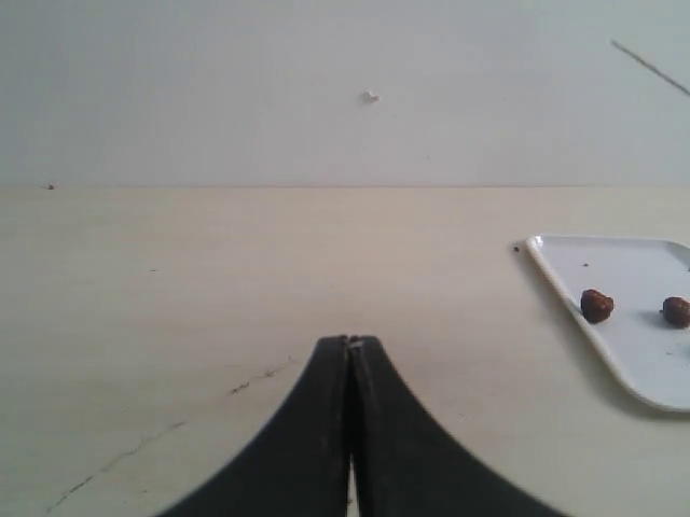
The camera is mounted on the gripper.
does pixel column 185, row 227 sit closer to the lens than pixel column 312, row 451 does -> No
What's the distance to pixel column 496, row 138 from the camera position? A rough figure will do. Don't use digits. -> Seventy-two centimetres
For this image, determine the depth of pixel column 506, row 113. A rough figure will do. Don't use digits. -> Seventy centimetres
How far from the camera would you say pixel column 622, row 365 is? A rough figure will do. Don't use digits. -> Forty-three centimetres
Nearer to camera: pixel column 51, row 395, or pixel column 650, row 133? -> Pixel column 51, row 395
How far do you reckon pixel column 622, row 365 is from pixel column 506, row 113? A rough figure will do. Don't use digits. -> Thirty-eight centimetres
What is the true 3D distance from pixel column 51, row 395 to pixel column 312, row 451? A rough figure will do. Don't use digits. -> Thirty-seven centimetres
